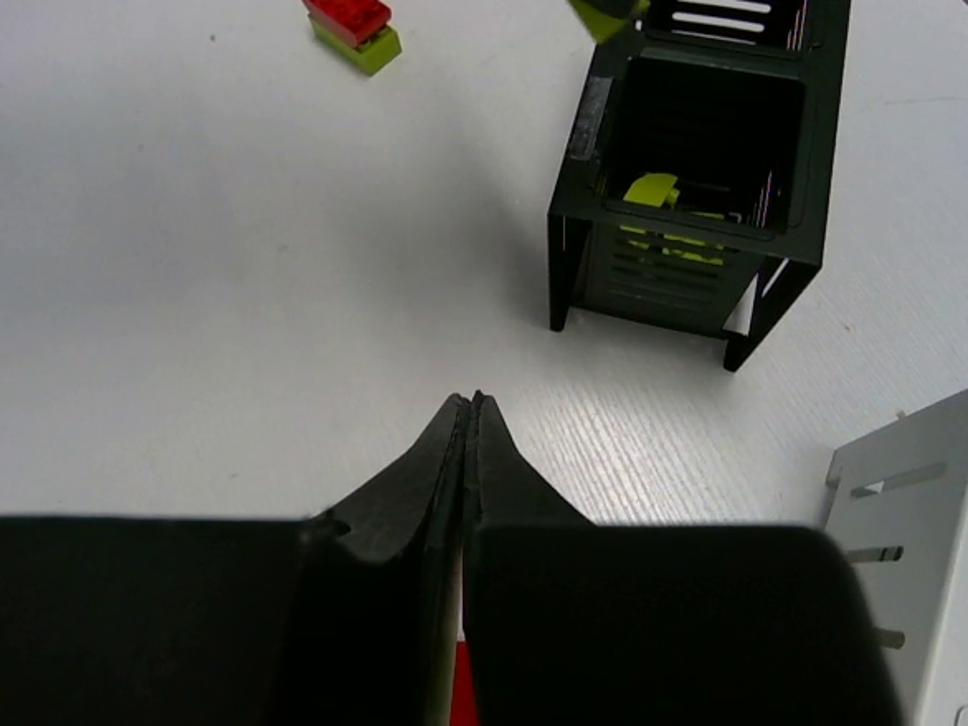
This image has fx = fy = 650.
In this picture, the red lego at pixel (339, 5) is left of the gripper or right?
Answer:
Left
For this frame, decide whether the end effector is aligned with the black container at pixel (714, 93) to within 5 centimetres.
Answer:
No
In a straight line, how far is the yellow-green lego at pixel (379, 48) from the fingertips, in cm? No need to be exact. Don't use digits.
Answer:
Thirty-eight centimetres
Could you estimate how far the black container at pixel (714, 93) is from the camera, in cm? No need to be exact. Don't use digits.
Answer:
Twenty-nine centimetres
